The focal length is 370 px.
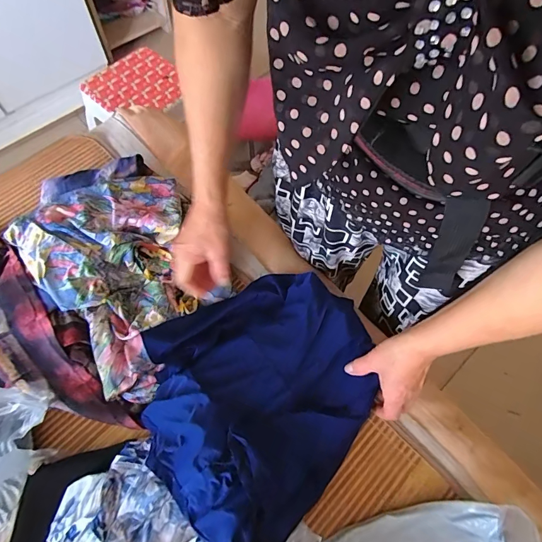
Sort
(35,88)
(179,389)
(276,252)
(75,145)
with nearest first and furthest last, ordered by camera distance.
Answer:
(179,389) < (276,252) < (75,145) < (35,88)

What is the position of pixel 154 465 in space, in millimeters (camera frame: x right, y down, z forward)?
(-131, 219, 415)

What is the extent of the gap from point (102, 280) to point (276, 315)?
0.240 metres

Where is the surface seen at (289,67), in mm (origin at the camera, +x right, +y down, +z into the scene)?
(10, -116, 213)

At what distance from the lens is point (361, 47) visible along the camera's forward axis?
0.509 ft

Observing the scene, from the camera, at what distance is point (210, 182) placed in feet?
1.320

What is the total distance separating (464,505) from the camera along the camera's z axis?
0.429m

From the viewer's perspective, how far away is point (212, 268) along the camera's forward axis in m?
0.448

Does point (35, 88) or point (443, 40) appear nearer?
point (443, 40)

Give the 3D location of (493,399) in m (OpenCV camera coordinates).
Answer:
(0.611, 0.352, 1.036)

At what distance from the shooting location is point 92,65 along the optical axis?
1.456m

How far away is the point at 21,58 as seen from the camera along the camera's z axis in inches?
46.95

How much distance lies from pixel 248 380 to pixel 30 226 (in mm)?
358

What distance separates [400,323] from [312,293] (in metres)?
0.139

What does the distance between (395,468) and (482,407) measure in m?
0.724

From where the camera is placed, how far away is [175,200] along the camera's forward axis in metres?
0.564

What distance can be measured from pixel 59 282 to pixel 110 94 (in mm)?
701

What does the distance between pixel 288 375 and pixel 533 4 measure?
40.7cm

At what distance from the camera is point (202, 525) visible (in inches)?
15.09

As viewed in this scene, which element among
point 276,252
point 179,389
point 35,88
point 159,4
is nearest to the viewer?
point 179,389

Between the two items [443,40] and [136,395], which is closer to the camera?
[443,40]

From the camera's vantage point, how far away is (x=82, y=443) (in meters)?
0.457

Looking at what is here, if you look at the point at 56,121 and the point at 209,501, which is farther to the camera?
the point at 56,121
